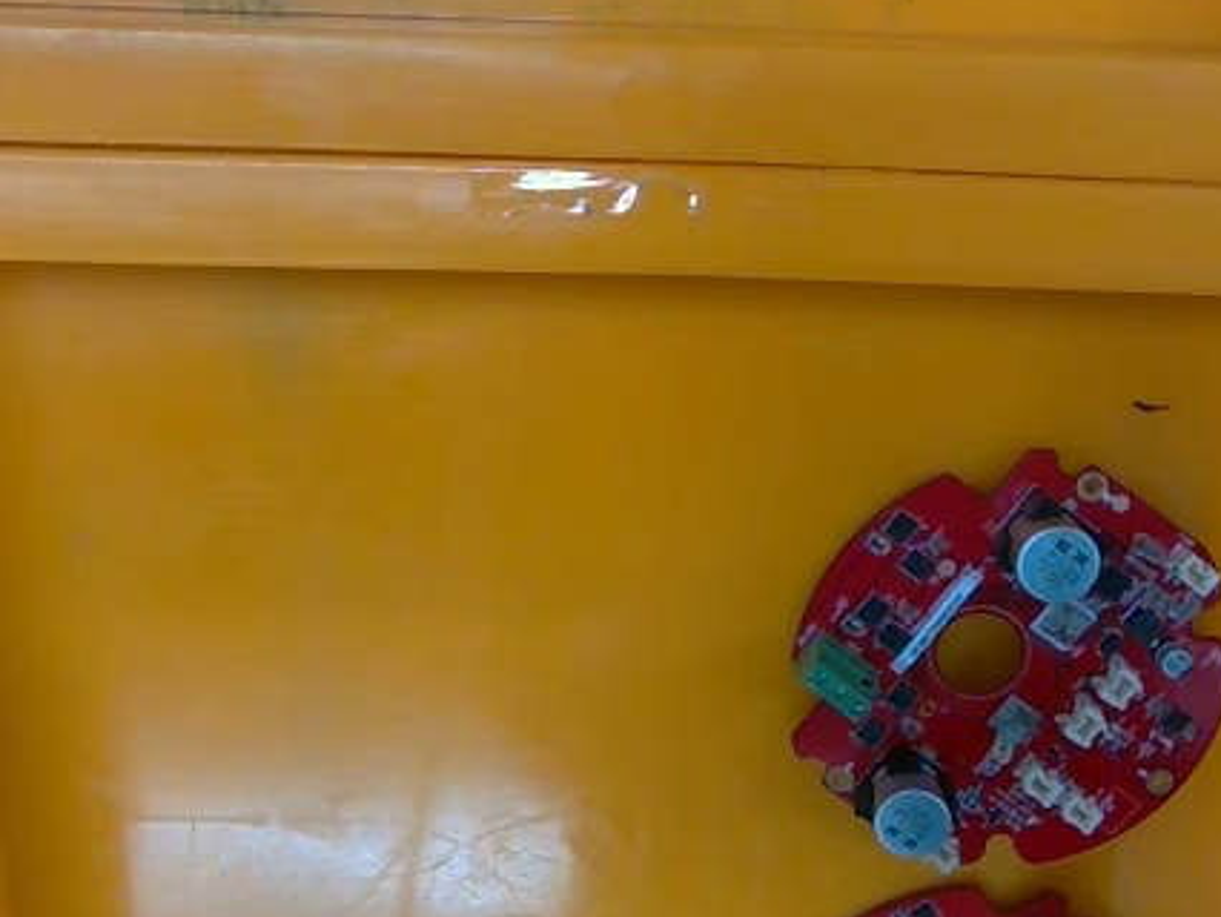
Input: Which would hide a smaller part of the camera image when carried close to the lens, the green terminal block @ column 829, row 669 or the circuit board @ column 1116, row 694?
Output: The green terminal block
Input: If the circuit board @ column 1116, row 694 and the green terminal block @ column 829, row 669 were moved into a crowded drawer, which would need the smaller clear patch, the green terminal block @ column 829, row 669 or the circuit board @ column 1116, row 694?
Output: The green terminal block
